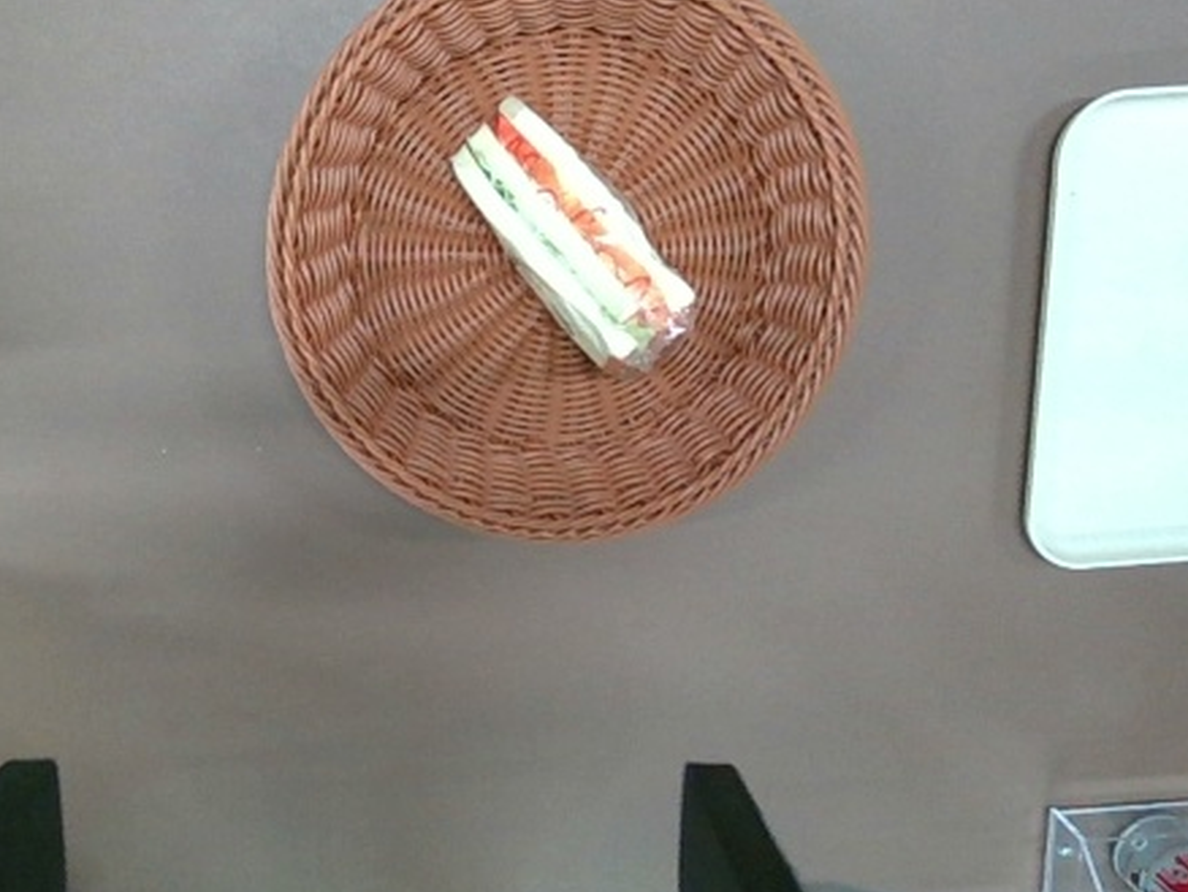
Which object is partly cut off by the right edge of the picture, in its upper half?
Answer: It is a white tray with rounded corners.
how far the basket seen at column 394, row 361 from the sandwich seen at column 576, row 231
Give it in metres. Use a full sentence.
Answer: The segment joining the basket seen at column 394, row 361 and the sandwich seen at column 576, row 231 has a length of 0.140 metres.
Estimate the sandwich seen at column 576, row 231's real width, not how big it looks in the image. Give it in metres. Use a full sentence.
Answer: The true width of the sandwich seen at column 576, row 231 is 0.055 metres.
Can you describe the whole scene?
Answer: A round brown wicker basket holding a wrapped sandwich sits on a grey-brown surface. A white tray is partly visible on the right, and part of a clear container with something red inside shows in the bottom right corner. Two dark gripper fingers reach in from the bottom edge.
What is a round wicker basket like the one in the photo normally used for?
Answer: Holding or serving food
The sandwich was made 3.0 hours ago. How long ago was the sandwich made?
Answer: The sandwich was made 3.0 hours ago.
